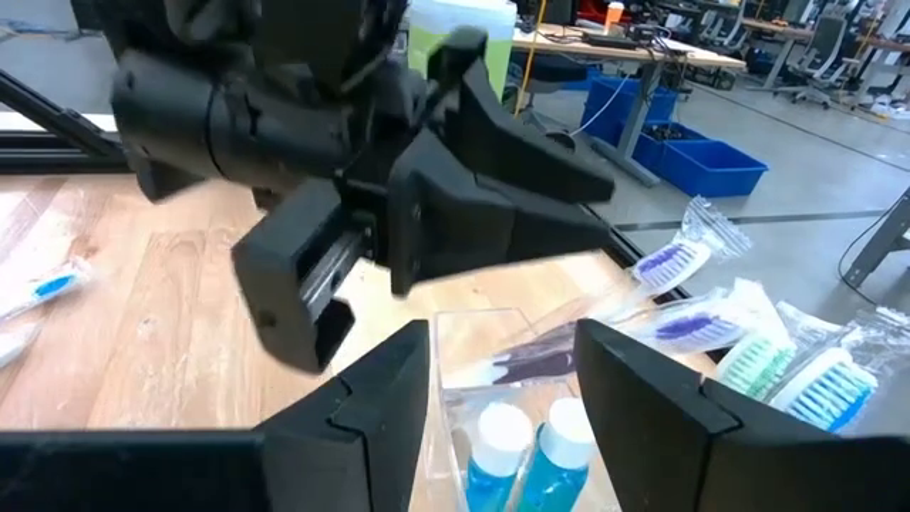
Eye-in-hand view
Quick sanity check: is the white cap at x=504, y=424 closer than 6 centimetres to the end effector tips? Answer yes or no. No
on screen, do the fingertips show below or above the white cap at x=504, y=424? Above
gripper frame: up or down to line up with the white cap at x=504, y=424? Down
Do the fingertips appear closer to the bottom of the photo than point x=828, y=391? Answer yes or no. No
